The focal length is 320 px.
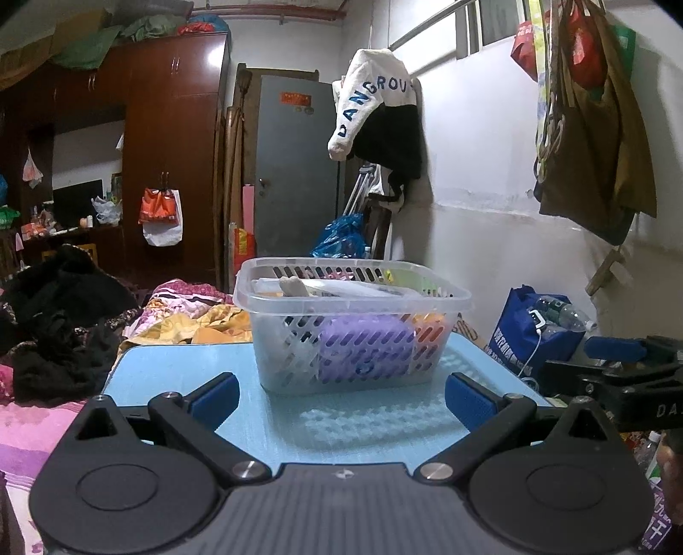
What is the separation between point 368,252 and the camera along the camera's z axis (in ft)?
5.81

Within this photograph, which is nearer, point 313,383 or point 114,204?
point 313,383

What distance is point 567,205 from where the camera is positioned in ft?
1.65

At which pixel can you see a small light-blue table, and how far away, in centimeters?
(170,366), 38.5 centimeters

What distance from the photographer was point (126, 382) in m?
0.33

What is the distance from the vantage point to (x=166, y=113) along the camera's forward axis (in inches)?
71.47

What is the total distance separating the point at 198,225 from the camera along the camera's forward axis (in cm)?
221.2

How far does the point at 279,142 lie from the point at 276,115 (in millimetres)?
254

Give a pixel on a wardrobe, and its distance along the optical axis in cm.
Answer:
[170, 149], 193.6 cm

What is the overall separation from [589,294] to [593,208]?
24.8 cm

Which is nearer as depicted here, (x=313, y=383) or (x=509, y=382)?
(x=313, y=383)

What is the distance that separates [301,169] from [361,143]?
1.47 m

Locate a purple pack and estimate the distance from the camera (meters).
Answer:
(366,346), 0.359 meters

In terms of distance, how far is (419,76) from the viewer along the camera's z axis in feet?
4.18

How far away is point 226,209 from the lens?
2470 millimetres

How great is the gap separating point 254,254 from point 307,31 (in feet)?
7.59

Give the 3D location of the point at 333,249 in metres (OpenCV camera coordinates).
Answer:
(-0.045, -0.294, 1.724)

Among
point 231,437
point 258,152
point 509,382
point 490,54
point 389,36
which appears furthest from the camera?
point 258,152

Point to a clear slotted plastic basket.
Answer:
[273, 294]

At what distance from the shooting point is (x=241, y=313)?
119.6cm

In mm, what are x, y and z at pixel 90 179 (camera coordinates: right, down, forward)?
(-2323, -1147, 2089)
